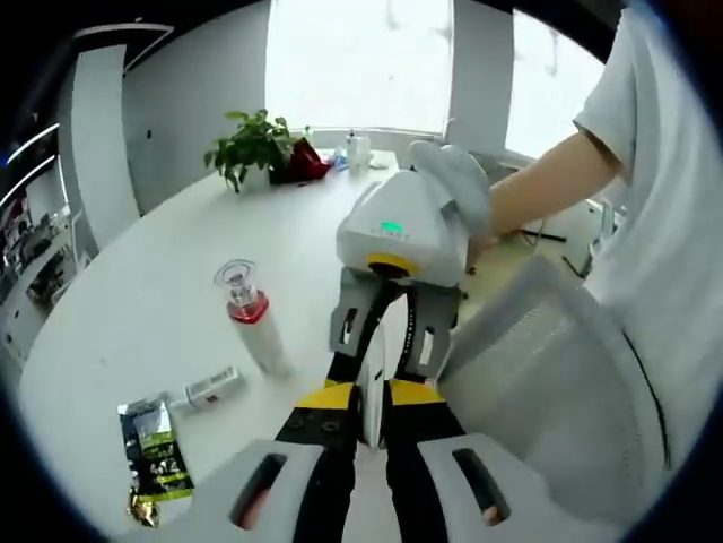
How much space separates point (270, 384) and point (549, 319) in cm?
34.2

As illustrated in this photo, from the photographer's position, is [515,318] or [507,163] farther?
[507,163]

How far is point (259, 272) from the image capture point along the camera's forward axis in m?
0.456

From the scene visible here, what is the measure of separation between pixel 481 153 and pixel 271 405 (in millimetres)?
2554

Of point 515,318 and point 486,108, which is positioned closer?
point 515,318

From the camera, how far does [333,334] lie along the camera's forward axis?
0.541 feet

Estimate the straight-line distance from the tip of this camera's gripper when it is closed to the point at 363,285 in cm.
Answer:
5.9

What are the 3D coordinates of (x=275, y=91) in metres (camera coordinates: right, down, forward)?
(-0.889, -1.753, 1.724)

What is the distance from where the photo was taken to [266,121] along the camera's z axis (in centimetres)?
75.9

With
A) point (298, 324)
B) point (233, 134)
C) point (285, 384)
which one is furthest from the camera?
point (233, 134)

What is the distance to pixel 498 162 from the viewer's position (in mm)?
1981

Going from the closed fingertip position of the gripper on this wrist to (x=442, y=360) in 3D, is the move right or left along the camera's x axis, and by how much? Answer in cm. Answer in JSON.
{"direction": "right", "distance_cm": 5.3}

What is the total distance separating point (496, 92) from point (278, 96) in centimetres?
213.9

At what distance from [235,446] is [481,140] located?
8.622 ft

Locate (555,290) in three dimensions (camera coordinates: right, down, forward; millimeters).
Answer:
(195, 20, 190)

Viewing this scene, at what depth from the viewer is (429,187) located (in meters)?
0.106

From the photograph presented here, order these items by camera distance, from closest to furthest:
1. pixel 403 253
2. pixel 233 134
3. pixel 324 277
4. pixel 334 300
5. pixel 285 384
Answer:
1. pixel 403 253
2. pixel 285 384
3. pixel 334 300
4. pixel 324 277
5. pixel 233 134

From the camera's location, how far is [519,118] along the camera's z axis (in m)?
1.731

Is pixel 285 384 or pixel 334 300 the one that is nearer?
pixel 285 384

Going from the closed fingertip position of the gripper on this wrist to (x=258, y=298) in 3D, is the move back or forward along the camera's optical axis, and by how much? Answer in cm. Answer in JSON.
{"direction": "forward", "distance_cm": 9.2}

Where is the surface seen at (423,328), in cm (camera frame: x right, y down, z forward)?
(3.8, 3.8, 15.2)

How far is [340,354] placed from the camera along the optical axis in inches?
6.41

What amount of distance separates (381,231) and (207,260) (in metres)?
0.538

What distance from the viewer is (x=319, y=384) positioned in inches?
11.01

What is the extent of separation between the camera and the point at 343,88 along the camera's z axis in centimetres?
175.2

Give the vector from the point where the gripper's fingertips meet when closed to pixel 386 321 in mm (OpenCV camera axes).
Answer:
(35, 30, 247)

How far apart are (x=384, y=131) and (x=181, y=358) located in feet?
7.374
